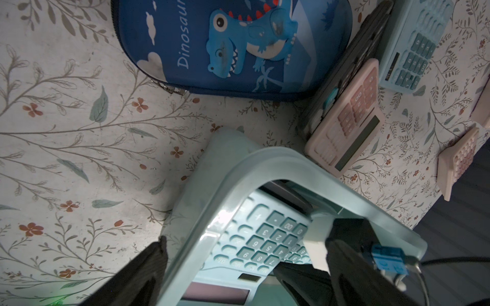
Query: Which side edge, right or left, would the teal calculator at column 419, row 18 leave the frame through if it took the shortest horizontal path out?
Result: right
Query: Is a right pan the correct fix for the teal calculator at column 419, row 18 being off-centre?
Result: yes
